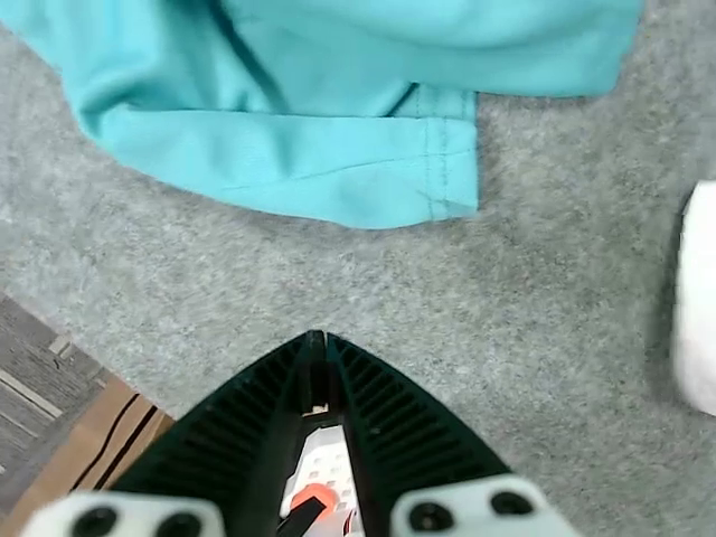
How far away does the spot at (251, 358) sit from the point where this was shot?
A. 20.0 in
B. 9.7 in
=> B. 9.7 in
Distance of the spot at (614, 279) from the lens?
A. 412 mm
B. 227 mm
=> B. 227 mm
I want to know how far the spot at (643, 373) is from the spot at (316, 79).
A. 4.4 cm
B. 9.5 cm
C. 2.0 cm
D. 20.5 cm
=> D. 20.5 cm
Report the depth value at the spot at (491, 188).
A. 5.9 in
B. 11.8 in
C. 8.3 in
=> C. 8.3 in
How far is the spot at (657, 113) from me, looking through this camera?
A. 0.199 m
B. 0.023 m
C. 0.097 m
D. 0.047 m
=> A. 0.199 m
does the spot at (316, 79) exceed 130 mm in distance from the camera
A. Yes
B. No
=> A. Yes
